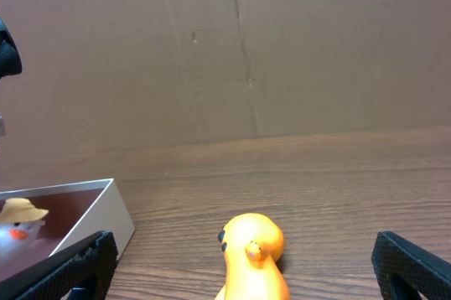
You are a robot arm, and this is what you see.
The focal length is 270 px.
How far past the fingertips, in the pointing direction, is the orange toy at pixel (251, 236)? 14 centimetres.
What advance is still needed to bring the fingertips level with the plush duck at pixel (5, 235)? 18 centimetres.
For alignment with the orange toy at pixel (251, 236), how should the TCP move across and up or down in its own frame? Go 1 centimetre to the right and 13 centimetres down.
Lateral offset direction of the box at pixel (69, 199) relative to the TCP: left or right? Left.
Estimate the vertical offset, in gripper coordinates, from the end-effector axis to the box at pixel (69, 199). The up/down move of the end effector in its own frame that lines it up with the box at pixel (69, 199) is 15 centimetres down.
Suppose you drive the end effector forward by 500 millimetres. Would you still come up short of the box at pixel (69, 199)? No.
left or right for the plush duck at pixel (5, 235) Left.
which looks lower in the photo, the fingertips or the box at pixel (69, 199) The fingertips are lower in the photo.
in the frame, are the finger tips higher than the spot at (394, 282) Yes.
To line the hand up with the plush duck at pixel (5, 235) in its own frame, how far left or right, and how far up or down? Aligning the claw with the plush duck at pixel (5, 235) in the gripper's frame takes 28 centimetres left and 16 centimetres down.
